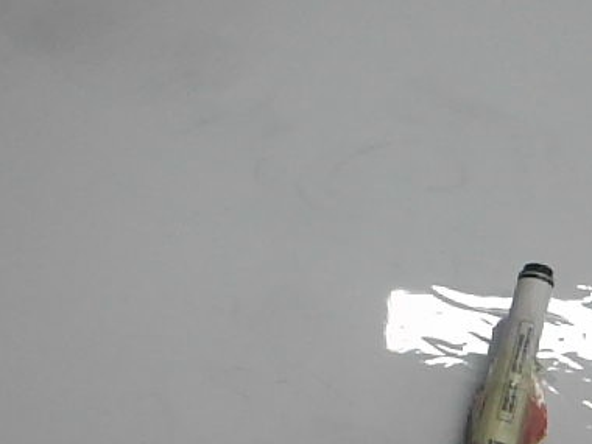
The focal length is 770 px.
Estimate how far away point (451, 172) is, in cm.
38.8
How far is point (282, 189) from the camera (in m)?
0.383
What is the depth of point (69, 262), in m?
0.363
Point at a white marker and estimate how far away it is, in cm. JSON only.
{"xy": [496, 416], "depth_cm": 30.7}
